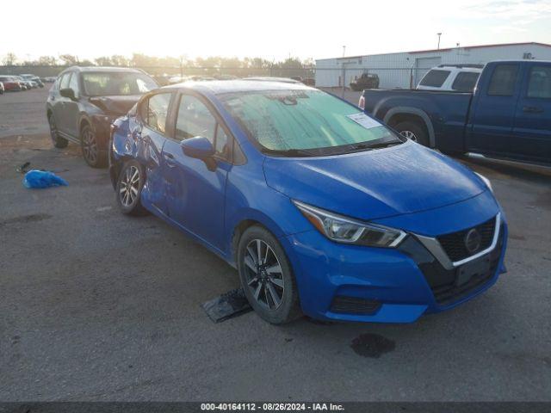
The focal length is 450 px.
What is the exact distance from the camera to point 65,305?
3490mm

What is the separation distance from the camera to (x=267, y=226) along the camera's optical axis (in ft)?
9.72

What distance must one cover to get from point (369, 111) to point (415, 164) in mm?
5531

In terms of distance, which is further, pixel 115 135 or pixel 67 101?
pixel 67 101

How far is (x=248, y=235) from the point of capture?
317 centimetres

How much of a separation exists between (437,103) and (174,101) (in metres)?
5.11

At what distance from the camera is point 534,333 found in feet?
9.98

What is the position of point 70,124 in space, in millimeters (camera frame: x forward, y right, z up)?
(8781, -3996, 1600)

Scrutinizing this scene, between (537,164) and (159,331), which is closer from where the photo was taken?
(159,331)

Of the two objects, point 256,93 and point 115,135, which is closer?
point 256,93

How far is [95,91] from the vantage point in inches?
329

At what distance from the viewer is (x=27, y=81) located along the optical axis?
51125mm

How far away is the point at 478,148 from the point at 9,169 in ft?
27.1

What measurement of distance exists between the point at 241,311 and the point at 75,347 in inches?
44.9

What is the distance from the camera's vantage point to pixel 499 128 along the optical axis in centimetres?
712

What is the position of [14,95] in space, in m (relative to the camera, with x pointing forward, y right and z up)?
(37.94, -21.97, 9.37)

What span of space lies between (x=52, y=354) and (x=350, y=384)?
1881 millimetres

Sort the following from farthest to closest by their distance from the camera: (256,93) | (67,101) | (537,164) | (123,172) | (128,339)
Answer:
(67,101) > (537,164) > (123,172) > (256,93) > (128,339)

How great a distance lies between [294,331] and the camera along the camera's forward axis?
10.2 feet

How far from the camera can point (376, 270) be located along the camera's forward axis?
8.55 feet

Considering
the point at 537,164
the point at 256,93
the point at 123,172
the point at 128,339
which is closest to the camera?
the point at 128,339

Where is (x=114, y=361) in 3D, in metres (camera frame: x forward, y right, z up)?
(2.81, -1.00, -0.97)

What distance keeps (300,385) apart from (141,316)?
1377 mm
